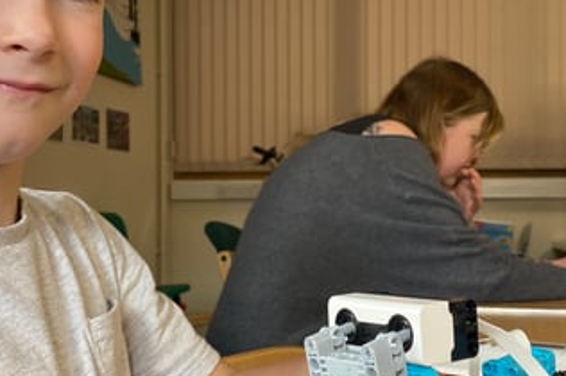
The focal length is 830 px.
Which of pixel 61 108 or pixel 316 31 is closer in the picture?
pixel 61 108

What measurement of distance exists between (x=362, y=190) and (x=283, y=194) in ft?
0.48

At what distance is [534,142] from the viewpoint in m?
3.97

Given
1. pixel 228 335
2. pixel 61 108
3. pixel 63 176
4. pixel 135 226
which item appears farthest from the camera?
pixel 135 226

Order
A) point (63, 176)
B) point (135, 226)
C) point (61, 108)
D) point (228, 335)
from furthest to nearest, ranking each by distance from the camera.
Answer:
1. point (135, 226)
2. point (63, 176)
3. point (228, 335)
4. point (61, 108)

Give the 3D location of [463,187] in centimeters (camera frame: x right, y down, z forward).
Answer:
(50, 0, 229)

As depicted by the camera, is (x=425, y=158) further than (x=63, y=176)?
No

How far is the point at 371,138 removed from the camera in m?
1.62

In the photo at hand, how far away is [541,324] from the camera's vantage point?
142 cm

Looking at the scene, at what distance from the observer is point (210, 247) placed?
436cm

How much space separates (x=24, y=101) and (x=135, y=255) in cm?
28

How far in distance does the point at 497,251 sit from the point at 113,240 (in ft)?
3.37

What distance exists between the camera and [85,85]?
2.23ft

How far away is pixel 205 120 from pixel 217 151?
0.57 feet

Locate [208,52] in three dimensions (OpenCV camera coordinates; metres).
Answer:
(-0.39, -0.71, 4.36)

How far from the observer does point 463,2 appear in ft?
13.4

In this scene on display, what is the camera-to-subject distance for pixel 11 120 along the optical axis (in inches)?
24.7

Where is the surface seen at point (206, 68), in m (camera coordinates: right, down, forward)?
(-0.40, -0.62, 4.37)

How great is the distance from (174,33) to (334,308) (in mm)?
4103

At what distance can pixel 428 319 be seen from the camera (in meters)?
0.42

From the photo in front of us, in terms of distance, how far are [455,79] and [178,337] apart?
1.25m

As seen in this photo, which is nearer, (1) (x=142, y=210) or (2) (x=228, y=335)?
(2) (x=228, y=335)

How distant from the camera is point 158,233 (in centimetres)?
437
